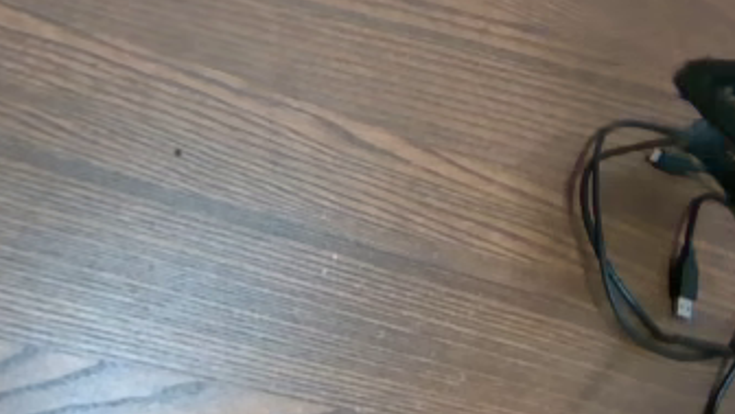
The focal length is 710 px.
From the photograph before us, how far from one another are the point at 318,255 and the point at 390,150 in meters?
0.08

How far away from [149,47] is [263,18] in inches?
2.84

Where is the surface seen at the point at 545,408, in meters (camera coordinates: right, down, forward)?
(0.101, 0.116, 0.419)

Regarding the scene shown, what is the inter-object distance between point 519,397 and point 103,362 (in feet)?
0.77

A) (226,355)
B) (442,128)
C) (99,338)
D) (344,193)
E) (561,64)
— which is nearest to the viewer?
(99,338)

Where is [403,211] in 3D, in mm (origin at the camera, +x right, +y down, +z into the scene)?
(19, 3, 413)

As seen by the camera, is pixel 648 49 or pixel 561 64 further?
pixel 648 49

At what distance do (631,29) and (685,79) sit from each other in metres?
0.18

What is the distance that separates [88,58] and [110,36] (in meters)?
0.02

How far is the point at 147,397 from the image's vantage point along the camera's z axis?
0.31 metres

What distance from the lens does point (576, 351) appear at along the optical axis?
1.454 ft

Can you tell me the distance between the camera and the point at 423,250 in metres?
0.41

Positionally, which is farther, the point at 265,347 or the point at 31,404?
the point at 265,347

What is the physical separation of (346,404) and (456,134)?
0.601 ft

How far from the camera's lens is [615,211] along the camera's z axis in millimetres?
499

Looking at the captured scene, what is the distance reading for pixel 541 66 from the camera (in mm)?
510

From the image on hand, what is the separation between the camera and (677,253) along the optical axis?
51.6 cm

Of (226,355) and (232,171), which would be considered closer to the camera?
(226,355)

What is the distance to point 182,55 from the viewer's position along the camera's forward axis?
0.38 meters

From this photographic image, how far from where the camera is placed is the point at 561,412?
1.389ft

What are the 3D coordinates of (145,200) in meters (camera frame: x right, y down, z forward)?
(-0.109, -0.003, 0.339)

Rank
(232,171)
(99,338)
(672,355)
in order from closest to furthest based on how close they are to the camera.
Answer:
(99,338)
(232,171)
(672,355)

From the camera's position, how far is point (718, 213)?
1.808 ft
